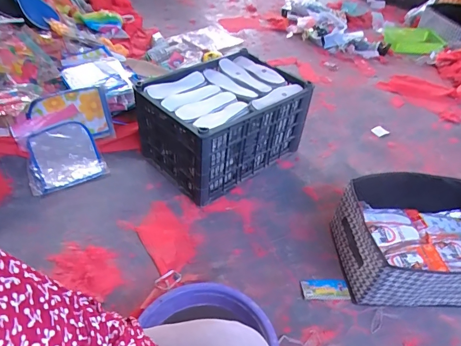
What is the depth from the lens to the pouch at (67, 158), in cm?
127.2
